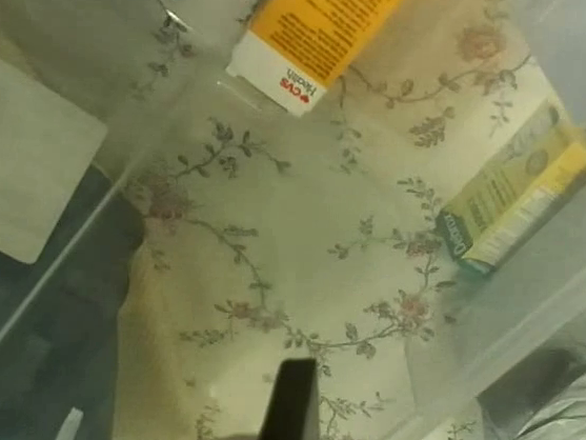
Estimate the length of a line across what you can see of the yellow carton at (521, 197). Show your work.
True span ≈ 5.1 cm
Edge pixels: (487, 163), (544, 220)
Span in the image = √((544 − 487)² + (220 − 163)²) = 81 px
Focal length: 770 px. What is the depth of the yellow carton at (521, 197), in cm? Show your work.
Distance = focal length × true span ÷ span in the image = 770 × 5.1 ÷ 81 = 48.5 cm
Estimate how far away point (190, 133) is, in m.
0.451
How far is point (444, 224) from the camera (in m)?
0.502
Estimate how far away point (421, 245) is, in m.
0.512
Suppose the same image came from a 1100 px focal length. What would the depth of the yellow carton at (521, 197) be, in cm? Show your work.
Distance = focal length × true span ÷ span in the image = 1100 × 5.1 ÷ 81 = 69.3 cm
